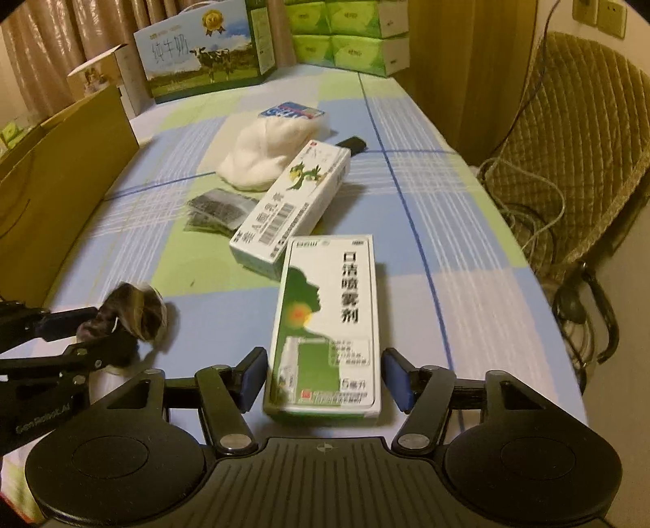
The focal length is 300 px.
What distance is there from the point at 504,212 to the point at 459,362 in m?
0.67

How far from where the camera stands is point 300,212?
8.52 inches

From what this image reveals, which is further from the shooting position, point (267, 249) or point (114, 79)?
point (114, 79)

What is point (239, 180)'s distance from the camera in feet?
0.94

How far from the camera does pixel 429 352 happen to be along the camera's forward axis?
17.8cm

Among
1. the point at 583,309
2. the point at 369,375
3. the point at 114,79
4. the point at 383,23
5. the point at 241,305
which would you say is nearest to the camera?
the point at 369,375

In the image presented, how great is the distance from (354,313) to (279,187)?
130 millimetres

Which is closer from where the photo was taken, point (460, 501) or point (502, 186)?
point (460, 501)

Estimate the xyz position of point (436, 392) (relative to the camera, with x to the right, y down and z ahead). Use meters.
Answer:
(0.033, 0.032, 0.080)

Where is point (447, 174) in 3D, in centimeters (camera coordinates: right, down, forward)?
(13.1, -11.3, 28.9)

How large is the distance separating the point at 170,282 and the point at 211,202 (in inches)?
3.08

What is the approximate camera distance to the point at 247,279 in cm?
22.6

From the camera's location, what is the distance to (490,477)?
1.65 inches

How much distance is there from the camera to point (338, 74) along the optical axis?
51.0 centimetres

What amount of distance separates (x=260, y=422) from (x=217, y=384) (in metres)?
0.09

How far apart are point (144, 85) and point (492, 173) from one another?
3.166 feet

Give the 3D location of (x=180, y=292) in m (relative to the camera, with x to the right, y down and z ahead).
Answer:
(-0.114, 0.009, 0.224)

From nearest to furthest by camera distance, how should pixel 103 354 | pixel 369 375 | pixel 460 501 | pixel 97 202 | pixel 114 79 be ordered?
pixel 460 501
pixel 369 375
pixel 103 354
pixel 97 202
pixel 114 79

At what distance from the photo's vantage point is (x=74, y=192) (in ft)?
0.90

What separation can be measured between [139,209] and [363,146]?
271mm

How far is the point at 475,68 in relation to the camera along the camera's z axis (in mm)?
582

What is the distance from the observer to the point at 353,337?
0.14 meters
